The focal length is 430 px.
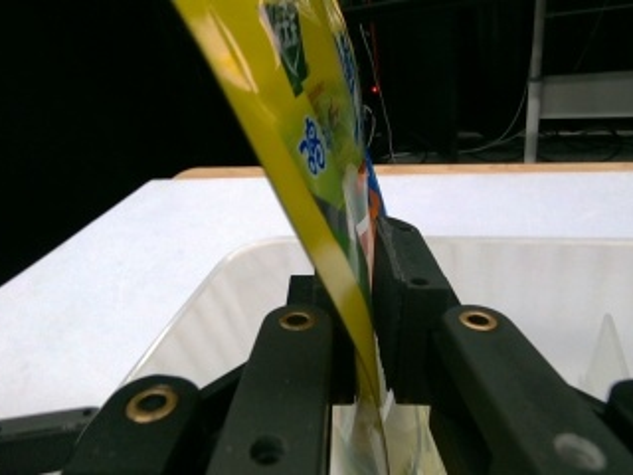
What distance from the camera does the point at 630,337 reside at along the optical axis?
18.0cm

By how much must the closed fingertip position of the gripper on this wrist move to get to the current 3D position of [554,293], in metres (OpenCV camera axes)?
(0.090, 0.017, 0.067)

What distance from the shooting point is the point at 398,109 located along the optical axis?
74.65 inches

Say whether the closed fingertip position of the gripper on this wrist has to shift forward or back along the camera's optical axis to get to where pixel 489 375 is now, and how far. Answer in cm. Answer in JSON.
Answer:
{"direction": "back", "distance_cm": 5.6}

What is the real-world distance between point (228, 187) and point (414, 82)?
55.88 inches

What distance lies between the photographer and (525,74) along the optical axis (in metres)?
1.672

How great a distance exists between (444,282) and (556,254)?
4.74 inches

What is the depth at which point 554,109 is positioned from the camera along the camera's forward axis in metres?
1.485

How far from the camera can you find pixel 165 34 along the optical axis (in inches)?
53.93

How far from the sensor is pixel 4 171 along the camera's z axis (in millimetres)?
1072

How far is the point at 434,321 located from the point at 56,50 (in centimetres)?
140.3

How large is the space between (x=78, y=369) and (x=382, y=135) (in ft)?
6.056

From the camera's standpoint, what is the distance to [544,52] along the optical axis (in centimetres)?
149.6

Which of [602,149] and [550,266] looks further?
[602,149]

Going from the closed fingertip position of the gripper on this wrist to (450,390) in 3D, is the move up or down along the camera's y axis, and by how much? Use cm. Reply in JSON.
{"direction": "down", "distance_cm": 1.8}

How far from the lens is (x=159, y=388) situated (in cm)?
5.9

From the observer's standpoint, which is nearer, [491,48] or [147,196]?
[147,196]

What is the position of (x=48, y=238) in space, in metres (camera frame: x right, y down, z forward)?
(-0.731, 0.003, 1.183)

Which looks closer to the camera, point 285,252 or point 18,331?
point 285,252

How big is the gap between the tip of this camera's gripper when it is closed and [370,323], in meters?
0.033

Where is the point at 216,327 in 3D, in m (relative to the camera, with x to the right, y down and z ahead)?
(-0.048, 0.044, 0.211)

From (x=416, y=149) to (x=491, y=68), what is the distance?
442 millimetres

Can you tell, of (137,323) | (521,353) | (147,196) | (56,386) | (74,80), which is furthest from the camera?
(74,80)

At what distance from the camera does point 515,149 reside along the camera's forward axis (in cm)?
180.6

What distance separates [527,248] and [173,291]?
0.286 metres

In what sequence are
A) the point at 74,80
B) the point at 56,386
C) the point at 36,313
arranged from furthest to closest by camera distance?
the point at 74,80 → the point at 36,313 → the point at 56,386

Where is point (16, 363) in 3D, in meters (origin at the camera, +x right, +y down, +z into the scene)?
(-0.231, 0.097, 0.335)
